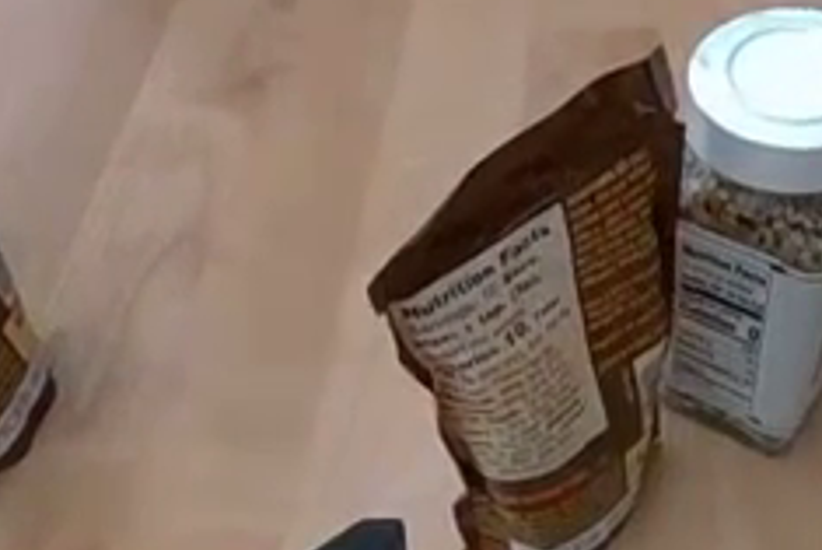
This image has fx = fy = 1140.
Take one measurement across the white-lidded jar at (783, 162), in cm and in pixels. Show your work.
Physical size: about 10.7 cm
Opposite edges: (743, 435), (807, 9)
Size in pixels = sqrt((807 - 743)^2 + (435 - 9)^2) = 431 px
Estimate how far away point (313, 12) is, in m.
0.43
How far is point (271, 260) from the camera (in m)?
0.35
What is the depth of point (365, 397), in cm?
32.2
